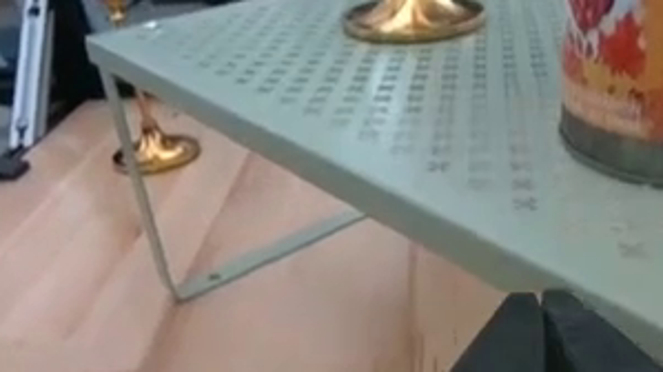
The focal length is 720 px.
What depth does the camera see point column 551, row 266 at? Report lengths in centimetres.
14.8 centimetres.

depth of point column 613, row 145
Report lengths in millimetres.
175 millimetres.

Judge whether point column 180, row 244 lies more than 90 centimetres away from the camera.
No.

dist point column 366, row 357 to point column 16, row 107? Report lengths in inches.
18.4 inches.

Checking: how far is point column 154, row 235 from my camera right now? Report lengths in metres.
0.414 metres.

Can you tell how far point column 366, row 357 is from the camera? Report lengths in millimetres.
362 millimetres.

